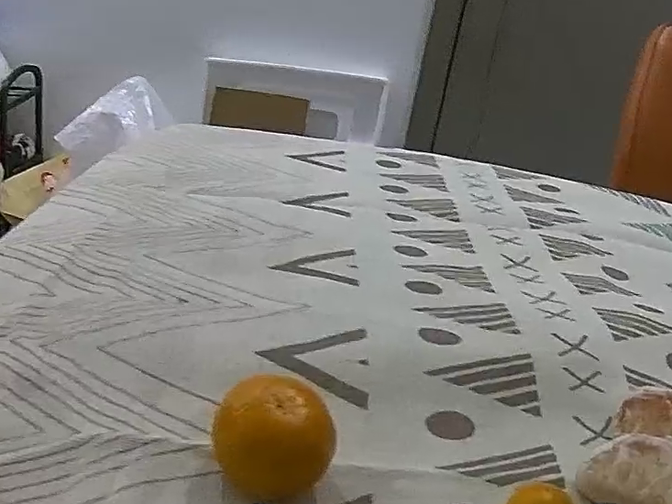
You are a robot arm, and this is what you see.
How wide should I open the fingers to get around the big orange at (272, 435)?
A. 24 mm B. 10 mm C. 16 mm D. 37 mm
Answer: D
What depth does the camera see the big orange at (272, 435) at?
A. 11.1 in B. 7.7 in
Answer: B
